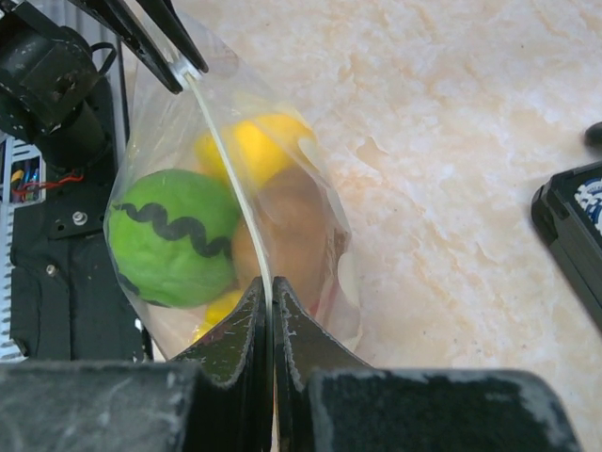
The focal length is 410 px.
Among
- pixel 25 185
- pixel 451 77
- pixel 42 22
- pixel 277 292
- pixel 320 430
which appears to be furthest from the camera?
pixel 451 77

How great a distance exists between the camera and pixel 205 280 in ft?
0.692

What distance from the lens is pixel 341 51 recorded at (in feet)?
1.609

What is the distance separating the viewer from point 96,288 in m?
0.355

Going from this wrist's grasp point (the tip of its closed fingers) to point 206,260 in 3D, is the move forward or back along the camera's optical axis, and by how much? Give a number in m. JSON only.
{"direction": "forward", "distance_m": 0.059}

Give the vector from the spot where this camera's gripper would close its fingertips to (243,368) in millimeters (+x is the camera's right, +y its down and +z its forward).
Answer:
(1, 4, -77)

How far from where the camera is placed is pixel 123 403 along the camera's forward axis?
0.104 feet

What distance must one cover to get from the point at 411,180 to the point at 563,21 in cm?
31.7

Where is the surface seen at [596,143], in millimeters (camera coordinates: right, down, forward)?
(304, -85, 429)

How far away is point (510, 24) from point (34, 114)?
536 mm

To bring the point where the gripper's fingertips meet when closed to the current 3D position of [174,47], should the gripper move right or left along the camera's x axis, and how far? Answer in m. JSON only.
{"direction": "left", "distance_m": 0.041}

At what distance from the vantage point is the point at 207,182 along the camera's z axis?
21.6 centimetres

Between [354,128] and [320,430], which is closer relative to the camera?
[320,430]

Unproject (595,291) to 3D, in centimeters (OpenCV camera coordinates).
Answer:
(24.0, 5.3, 33.8)

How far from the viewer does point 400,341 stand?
0.344m

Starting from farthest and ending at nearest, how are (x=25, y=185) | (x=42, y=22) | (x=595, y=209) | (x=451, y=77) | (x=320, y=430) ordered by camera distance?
(x=451, y=77) > (x=25, y=185) > (x=595, y=209) > (x=42, y=22) > (x=320, y=430)

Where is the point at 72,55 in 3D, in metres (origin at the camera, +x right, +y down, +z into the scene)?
(-0.179, -0.134, 0.308)

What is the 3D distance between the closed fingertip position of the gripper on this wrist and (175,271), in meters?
0.077

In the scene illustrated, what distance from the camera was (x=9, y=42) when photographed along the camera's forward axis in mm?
286

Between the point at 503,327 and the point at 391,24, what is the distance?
1.238 feet

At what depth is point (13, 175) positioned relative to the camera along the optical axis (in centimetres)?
40.3

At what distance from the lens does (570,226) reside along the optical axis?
344 mm

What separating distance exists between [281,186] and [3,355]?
0.971ft

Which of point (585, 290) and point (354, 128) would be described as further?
point (354, 128)

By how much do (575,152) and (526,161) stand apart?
0.054m

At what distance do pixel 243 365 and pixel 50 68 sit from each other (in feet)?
1.050

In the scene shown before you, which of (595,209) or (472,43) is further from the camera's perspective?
(472,43)
